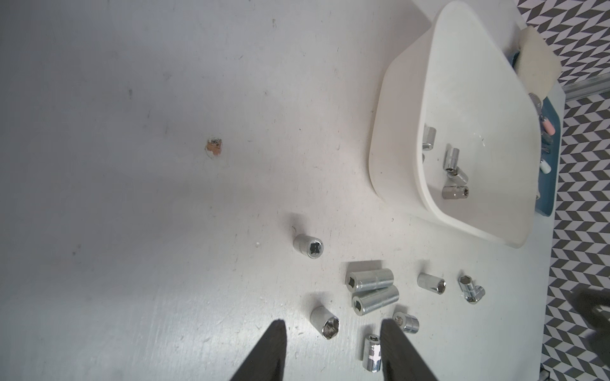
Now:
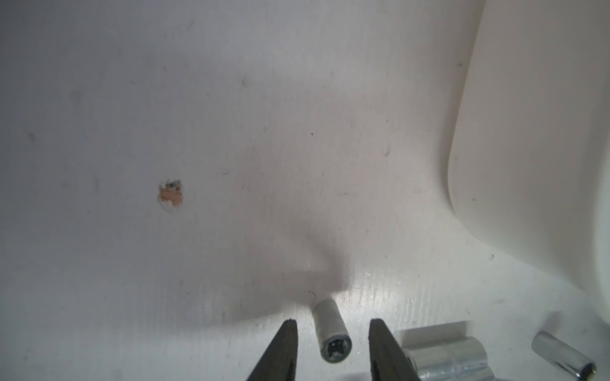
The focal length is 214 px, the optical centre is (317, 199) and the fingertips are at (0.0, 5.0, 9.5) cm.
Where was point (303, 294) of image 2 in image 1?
[289, 228]
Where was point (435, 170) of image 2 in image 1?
[362, 163]
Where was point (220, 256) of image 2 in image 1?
[239, 193]
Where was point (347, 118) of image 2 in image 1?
[318, 125]
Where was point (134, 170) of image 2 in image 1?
[192, 127]
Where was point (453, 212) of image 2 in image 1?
[372, 188]
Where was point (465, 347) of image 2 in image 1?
[383, 272]
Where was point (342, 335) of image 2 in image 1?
[318, 241]
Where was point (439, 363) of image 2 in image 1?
[368, 278]
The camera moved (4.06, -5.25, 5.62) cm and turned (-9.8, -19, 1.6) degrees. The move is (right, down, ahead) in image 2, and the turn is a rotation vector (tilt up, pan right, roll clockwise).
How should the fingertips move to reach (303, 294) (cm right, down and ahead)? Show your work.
Match in image 1: (289, 228)
Lens distortion: small
Without the rotation = (289, 228) rotated by (9.8, 19, -1.6) degrees = (361, 191)
Shift in y = 191 - 294 = -103 px
Pixels from centre = 191 - 199 = -8 px
Depth = (focal length * move down - pixels from centre * move ahead) / shift = (214 * (-5.25) - (-8) * 5.62) / (-103) = (-1123.5 - (-44.96)) / (-103) = -1078.54 / (-103) = 10.5 cm
Right of the camera ≈ -0.7 cm
Down from the camera ≈ 4.4 cm
Offset = (right, down, depth) - fingertips = (-0.7, 4.4, 10.5) - (0.0, 5.0, 9.5) = (-0.7, -0.6, 1.0) cm
Between the fingers? maybe
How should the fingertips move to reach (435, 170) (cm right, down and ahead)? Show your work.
Match in image 1: (362, 163)
Lens distortion: small
Without the rotation = (362, 163) rotated by (9.8, 19, -1.6) degrees = (448, 113)
Shift in y = 113 - 170 = -57 px
Pixels from centre = 113 - 199 = -86 px
Depth = (focal length * move down - pixels from centre * move ahead) / shift = (214 * (-5.25) - (-86) * 5.62) / (-57) = (-1123.5 - (-483.32)) / (-57) = -640.18 / (-57) = 11.2 cm
Right of the camera = (x - centre x) * depth / focal length = (435 - 317) * 11.2 / 214 = 6.2 cm
Down from the camera = (y - centre y) * depth / focal length = (170 - 199) * 11.2 / 214 = -1.5 cm
Offset = (right, down, depth) - fingertips = (6.2, -1.5, 11.2) - (0.0, 5.0, 9.5) = (6.2, -6.5, 1.7) cm
Between the fingers? no
